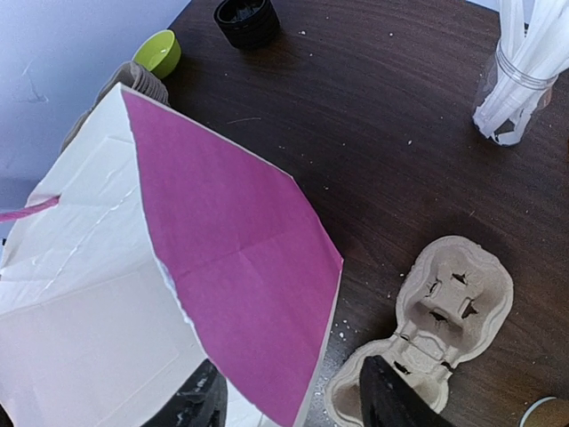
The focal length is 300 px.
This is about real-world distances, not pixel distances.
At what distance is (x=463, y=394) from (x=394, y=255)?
17.6 cm

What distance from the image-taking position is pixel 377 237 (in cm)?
31.7

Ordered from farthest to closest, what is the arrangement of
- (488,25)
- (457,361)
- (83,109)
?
(83,109) > (488,25) > (457,361)

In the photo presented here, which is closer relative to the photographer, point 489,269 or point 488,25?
point 489,269

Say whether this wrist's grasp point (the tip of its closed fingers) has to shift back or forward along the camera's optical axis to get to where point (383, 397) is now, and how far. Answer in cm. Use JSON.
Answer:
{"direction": "back", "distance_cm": 2.1}

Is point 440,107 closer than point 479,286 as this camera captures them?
No

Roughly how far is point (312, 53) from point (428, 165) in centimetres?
23.6

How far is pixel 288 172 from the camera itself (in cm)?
37.2

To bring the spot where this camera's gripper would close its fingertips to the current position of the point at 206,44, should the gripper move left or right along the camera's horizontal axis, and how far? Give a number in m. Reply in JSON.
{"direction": "left", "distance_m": 0.156}

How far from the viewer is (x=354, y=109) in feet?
1.185

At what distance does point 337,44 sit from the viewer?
0.394m

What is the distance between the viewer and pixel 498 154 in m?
0.286

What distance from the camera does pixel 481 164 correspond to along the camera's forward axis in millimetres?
292

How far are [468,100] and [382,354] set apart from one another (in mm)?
310

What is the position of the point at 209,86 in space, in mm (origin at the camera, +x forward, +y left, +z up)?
(461, 132, 206)

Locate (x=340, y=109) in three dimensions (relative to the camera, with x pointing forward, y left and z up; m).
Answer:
(0.368, -0.065, 0.129)

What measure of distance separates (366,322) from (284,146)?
235mm

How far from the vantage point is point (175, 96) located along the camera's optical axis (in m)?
0.486

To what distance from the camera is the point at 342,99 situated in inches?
14.56

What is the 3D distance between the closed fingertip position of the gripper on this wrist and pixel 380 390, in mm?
31

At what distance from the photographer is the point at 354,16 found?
397 mm

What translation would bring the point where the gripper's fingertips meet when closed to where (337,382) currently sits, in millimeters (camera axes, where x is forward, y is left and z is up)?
(163, -45, -109)

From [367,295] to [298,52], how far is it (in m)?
0.353

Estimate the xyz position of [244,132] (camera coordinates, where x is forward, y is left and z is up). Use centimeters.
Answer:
(41.1, 6.3, 11.0)

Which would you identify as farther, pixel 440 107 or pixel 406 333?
pixel 440 107

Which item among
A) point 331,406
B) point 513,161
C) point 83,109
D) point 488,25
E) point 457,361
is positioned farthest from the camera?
point 83,109

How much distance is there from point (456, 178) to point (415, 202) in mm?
56
